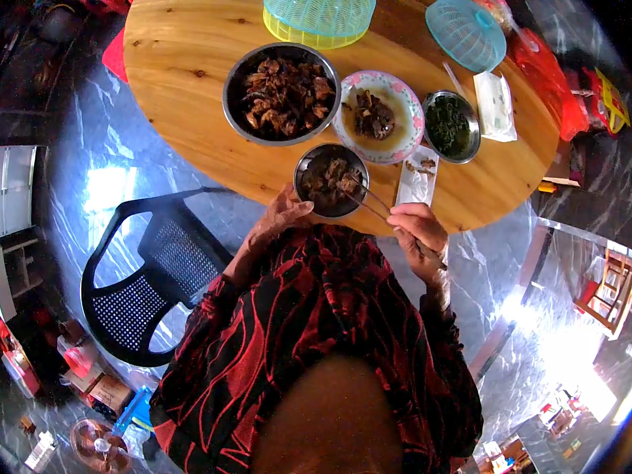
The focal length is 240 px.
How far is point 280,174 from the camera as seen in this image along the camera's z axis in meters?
0.480

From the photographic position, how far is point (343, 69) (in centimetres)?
45.5

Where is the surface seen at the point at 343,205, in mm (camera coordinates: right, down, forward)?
(53, -60, 460)

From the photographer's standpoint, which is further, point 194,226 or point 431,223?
point 194,226

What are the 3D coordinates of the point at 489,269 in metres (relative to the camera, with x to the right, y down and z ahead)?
(1.221, 0.219, 1.372)

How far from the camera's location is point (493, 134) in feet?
1.406

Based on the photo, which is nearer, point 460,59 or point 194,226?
point 460,59

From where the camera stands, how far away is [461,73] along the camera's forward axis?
1.411 ft

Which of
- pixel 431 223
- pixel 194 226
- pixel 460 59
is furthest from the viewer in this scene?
pixel 194 226

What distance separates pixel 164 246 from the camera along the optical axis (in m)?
0.861

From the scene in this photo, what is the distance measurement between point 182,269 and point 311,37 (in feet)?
3.119

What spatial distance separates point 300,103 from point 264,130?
0.087 meters

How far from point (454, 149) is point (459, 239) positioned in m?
1.000

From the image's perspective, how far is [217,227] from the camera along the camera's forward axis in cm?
125.4

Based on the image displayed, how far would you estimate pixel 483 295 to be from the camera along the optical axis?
142.6 centimetres

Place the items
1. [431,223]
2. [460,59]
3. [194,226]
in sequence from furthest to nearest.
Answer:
[194,226], [460,59], [431,223]

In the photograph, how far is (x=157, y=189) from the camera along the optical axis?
120.9 centimetres

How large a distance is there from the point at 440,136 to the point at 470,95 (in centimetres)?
17.4

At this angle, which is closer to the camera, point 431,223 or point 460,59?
point 431,223

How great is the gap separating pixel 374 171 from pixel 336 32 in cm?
31.2

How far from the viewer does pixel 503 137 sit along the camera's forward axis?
0.419 m

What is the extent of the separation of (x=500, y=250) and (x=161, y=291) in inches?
80.88

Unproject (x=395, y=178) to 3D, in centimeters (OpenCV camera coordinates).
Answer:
(16.8, -12.1, 48.2)
